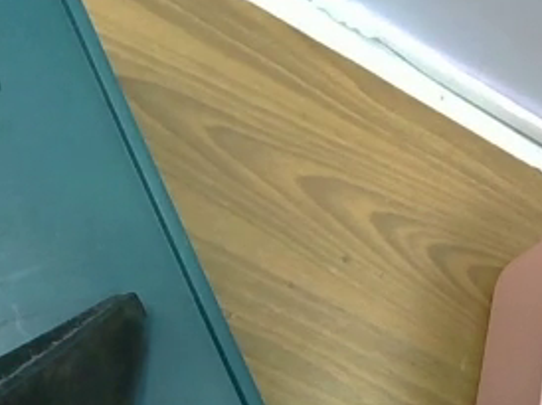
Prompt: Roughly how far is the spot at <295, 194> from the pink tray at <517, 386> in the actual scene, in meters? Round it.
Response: 0.12

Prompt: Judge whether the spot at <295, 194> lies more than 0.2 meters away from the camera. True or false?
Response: true

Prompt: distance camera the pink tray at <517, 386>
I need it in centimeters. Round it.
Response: 27

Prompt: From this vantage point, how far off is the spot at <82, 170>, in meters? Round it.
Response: 0.17

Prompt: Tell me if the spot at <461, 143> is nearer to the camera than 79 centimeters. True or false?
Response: true

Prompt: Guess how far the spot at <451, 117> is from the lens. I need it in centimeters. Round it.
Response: 36

